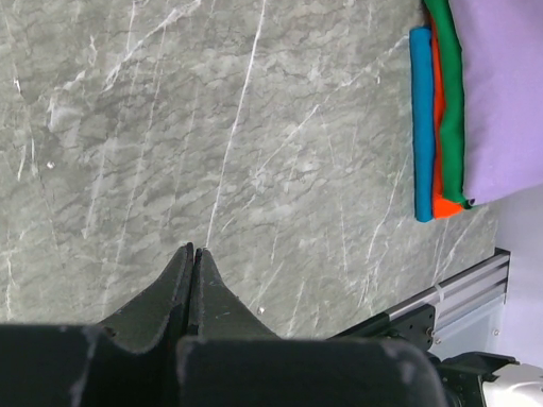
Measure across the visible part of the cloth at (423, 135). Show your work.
Actual size ≈ 21.6 cm
Endpoints: (420, 28), (426, 221)
Size in pixels = √((426 - 420)² + (221 - 28)²) = 193 px
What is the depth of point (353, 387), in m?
0.031
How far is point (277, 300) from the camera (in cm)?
42.6
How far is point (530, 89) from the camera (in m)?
0.383
